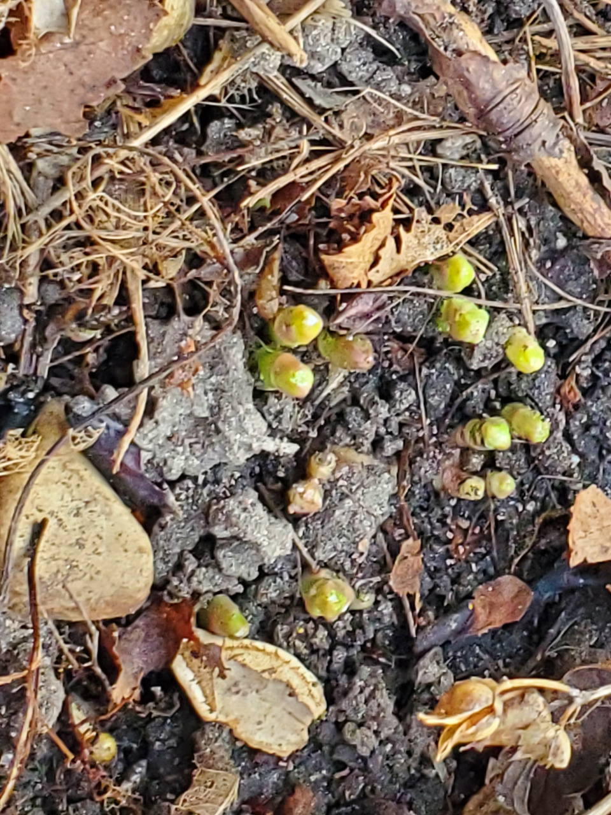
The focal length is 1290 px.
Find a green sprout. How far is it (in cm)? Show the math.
Position in the image: (346, 351)
Edges: (317, 340), (373, 360)
Size in pixels = √((373 - 317)² + (360 - 340)²) = 59 px
Physical size ≈ 1.1 cm
Depth = focal length · physical size / size in pixels = 1290 · 1.1 / 59 = 24.1 cm
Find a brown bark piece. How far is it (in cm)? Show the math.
Position in the image: (499, 603)
Edges: (469, 626), (526, 584)
Size in pixels = √((526 - 469)² + (626 - 584)²) = 71 px
Physical size ≈ 1.4 cm
Depth = focal length · physical size / size in pixels = 1290 · 1.4 / 71 = 25.4 cm
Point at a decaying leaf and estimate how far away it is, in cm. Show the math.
Position in the image: (252, 692)
Edges: (178, 652), (312, 721)
Size in pixels = √((312 - 178)² + (721 - 652)²) = 151 px
Physical size ≈ 2.9 cm
Depth = focal length · physical size / size in pixels = 1290 · 2.9 / 151 = 24.8 cm
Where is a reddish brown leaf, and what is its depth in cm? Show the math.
Position in the image: (149, 644)
Edges: (112, 700), (186, 600)
Size in pixels = √((186 - 112)² + (700 - 600)²) = 124 px
Physical size ≈ 2.4 cm
Depth = focal length · physical size / size in pixels = 1290 · 2.4 / 124 = 25.0 cm
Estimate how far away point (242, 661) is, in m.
0.246
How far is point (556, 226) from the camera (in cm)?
25.2
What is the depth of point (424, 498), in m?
0.257
